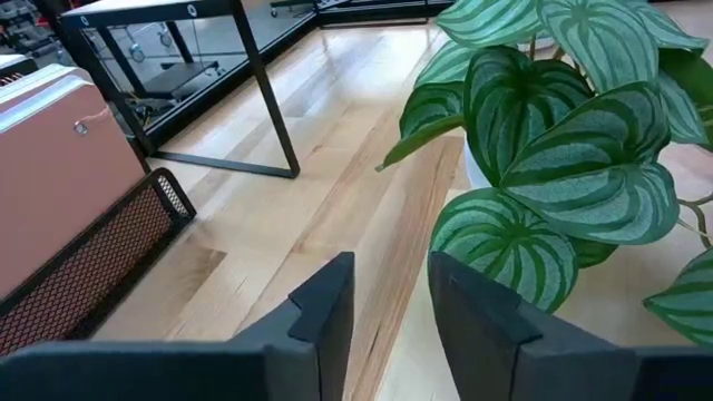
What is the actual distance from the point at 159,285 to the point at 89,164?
0.095 meters

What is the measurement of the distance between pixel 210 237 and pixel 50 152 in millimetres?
118

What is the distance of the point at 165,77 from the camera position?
2.787 metres

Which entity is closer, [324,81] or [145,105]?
[324,81]

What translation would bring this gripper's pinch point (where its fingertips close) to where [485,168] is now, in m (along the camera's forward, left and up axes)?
(0.048, -0.045, 0.035)

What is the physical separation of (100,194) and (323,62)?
1.232 ft

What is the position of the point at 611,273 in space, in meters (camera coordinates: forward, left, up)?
(0.202, -0.142, -0.039)

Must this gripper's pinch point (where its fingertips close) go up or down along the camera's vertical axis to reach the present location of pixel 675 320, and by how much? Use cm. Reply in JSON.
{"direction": "down", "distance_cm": 2.4}

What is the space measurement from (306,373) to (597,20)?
17.2 cm

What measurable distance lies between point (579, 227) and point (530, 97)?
6.4 centimetres

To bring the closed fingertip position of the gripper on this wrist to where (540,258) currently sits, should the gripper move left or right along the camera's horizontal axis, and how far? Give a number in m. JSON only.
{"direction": "right", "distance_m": 0.060}

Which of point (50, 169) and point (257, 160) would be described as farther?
point (257, 160)

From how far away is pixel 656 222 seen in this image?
0.140 metres

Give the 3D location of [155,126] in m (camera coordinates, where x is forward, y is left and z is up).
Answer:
(0.425, 0.242, 0.093)

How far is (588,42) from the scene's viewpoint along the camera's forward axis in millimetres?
139

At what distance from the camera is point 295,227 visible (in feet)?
0.908

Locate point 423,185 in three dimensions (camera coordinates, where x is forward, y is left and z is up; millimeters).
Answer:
(286, -51, 16)

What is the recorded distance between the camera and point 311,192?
12.01 inches

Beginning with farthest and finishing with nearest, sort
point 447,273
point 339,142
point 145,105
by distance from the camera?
point 145,105, point 339,142, point 447,273

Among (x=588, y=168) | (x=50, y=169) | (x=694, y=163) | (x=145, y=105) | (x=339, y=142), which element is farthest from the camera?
(x=145, y=105)

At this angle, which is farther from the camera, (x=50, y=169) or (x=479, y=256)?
(x=50, y=169)

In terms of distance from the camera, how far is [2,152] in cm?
17.4

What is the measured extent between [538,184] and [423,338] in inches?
4.10

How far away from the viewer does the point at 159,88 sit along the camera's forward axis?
263.1 centimetres

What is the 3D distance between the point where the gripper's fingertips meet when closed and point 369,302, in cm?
11.4

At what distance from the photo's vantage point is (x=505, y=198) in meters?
0.140

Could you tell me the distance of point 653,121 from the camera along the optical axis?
14.2 cm
